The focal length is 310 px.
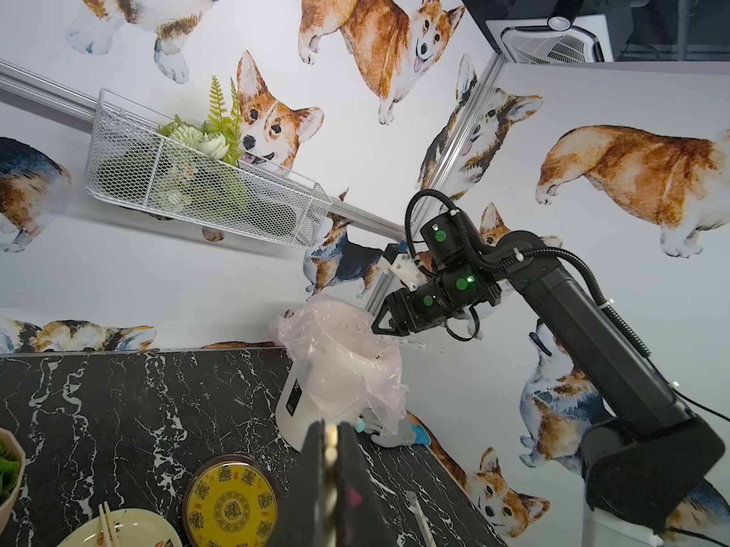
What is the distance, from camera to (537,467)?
0.727 meters

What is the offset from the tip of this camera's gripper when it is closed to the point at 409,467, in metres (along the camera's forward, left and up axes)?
(0.619, -0.106, -0.361)

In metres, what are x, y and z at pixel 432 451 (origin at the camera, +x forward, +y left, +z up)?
(0.811, -0.166, -0.422)

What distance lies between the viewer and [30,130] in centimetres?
38.9

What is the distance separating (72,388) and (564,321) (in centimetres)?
73.1

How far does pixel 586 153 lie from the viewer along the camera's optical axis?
2.447ft

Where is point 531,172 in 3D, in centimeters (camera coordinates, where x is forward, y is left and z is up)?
(81.7, -41.1, 24.1)

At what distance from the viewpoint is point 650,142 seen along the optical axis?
67.8 centimetres

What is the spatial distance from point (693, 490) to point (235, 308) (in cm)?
77.1

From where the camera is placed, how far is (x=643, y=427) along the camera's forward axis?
1.163 feet

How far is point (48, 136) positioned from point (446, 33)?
32.91 inches

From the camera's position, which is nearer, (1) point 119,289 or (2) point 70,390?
(2) point 70,390

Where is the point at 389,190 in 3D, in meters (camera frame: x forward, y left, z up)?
(0.886, -0.065, 0.225)

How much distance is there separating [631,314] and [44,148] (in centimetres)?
106.1

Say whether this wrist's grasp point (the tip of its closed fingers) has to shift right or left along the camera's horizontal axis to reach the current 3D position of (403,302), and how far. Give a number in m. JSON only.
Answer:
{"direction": "right", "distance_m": 0.065}

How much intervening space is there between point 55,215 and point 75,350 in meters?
0.257

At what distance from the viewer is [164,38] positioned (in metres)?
0.438

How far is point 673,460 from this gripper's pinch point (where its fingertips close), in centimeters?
40.5

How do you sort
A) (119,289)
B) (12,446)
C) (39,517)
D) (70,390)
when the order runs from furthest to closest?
(119,289)
(70,390)
(39,517)
(12,446)

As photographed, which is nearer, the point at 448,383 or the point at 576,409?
the point at 576,409

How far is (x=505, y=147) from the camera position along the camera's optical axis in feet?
2.833

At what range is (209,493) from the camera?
17.40 inches

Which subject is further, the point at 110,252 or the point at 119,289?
the point at 119,289

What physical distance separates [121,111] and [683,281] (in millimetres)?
1000

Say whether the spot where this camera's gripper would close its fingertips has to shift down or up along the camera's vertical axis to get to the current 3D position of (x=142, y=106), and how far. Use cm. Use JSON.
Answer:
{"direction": "up", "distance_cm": 30.6}

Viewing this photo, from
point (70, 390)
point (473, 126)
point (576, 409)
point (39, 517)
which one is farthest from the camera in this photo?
point (473, 126)

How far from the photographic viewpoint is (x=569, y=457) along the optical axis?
2.272 feet
